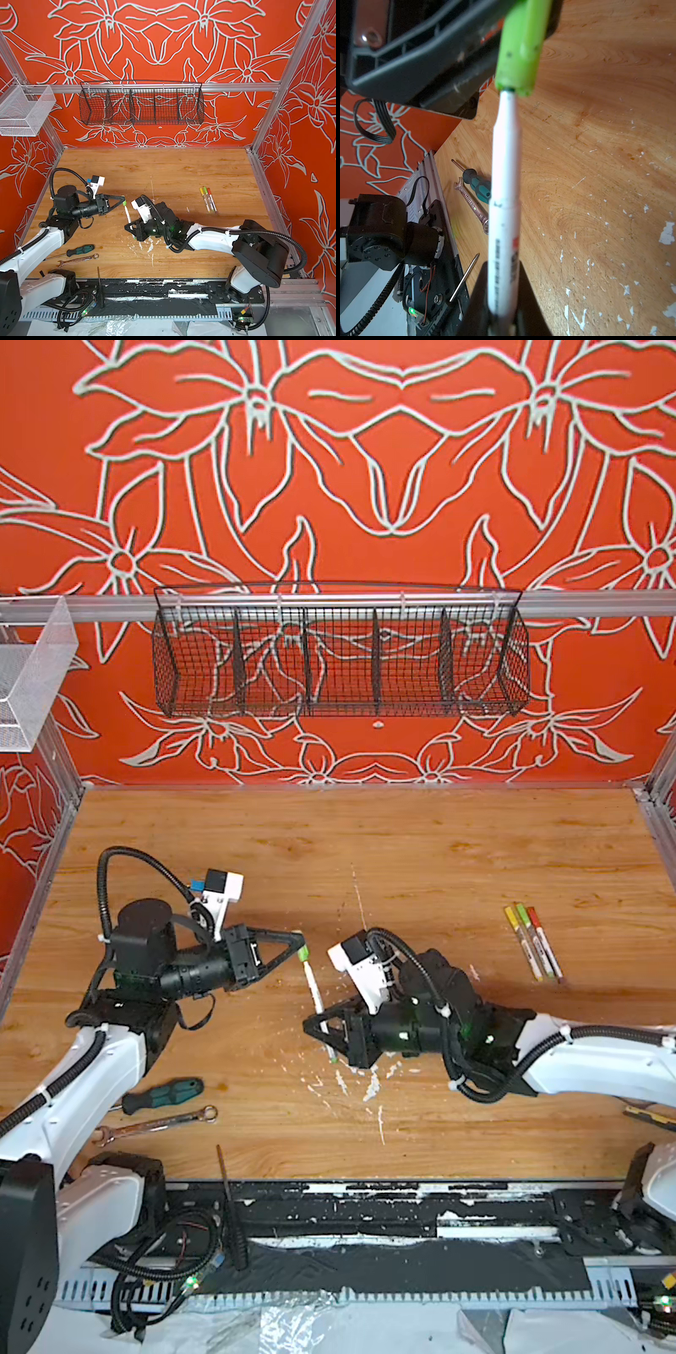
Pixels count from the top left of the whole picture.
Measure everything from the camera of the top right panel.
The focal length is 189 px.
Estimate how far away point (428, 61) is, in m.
0.063
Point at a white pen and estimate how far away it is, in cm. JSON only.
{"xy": [506, 174], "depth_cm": 5.4}
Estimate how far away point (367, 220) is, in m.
0.260
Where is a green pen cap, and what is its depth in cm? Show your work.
Location: (520, 49)
Edge pixels: (500, 39), (541, 49)
Size in pixels = √((541 − 500)² + (49 − 39)²) = 42 px
True size ≈ 1.1 cm
Distance from the camera = focal length × true size ÷ size in pixels = 189 × 1.1 ÷ 42 = 5.0 cm
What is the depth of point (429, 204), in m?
0.451
